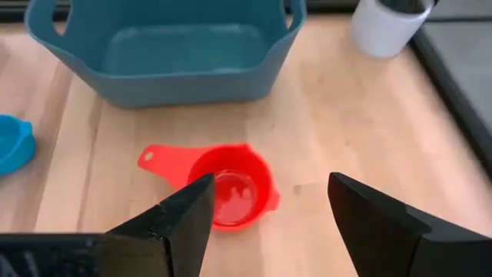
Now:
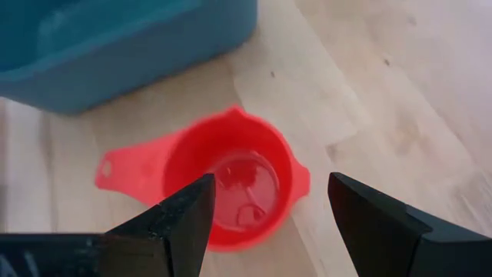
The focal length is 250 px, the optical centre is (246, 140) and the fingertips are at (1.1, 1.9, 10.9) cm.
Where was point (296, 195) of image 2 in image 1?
[267, 209]
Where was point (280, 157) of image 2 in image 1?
[265, 182]
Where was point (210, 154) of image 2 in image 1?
[218, 167]
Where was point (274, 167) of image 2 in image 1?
[258, 188]
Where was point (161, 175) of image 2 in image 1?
[188, 172]
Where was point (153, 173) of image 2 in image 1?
[183, 169]
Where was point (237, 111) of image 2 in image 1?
[246, 147]
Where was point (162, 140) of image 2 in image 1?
[193, 150]
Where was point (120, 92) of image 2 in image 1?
[161, 104]
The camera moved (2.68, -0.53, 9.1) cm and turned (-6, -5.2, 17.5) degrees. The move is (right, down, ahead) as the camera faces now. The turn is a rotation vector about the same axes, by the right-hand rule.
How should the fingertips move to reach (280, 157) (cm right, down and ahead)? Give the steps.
Same point in image 1: (265, 182)
Lens distortion: small, but the point shifts too little to triangulate reliably
Depth by eye ≈ 16.2 cm
Right of the camera = (x − centre x) × depth / focal length = (280 − 246) × 16.2 / 250 = 2.2 cm
Down from the camera = (y − centre y) × depth / focal length = (157 − 140) × 16.2 / 250 = 1.1 cm
From the fingertips = (right, down, depth) − fingertips = (2.2, 1.1, 16.2) − (1.1, 1.9, 10.9) = (1.1, -0.8, 5.3) cm
Would the fingertips close on that exact spot? no
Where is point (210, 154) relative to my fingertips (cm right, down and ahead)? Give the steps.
Same point in image 1: (218, 167)
Lens distortion: small
Corrected for the turn = (218, 167) rotated by (6, 5.2, -17.5) degrees = (246, 145)
Disparity in x = 246 − 210 = 36 px
Pixels from centre = 246 − 246 = 0 px
Depth = (focal length × move right − pixels from centre × move ahead) / disparity = (250 × 2.68 − 0 × 9.1) / 36 = (670 − 0) / 36 = 670 / 36 = 18.6 cm
Right of the camera = (x − centre x) × depth / focal length = (210 − 246) × 18.6 / 250 = -2.7 cm
Down from the camera = (y − centre y) × depth / focal length = (154 − 140) × 18.6 / 250 = 1.0 cm
From the fingertips = (right, down, depth) − fingertips = (-2.7, 1.0, 18.6) − (1.1, 1.9, 10.9) = (-3.8, -0.9, 7.7) cm
Would the fingertips close on that exact spot? no
